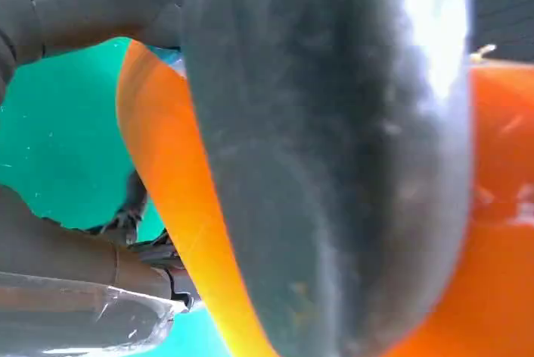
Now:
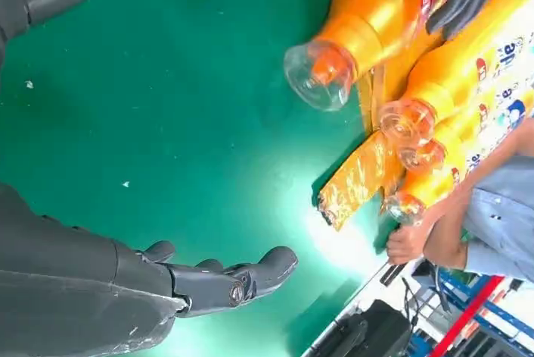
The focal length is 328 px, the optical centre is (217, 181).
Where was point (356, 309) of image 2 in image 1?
out of view
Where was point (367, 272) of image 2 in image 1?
out of view
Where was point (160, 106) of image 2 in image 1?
[35, 180]
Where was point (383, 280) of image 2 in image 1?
out of view
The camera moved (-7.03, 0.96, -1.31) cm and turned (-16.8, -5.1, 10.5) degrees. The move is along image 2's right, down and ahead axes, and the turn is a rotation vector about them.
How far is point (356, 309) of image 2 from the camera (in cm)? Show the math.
Same point in image 1: out of view, so can't triangulate
Depth by eye ≈ 83.0 cm
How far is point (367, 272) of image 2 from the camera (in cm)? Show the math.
Same point in image 1: out of view, so can't triangulate
Depth by eye ≈ 74.9 cm
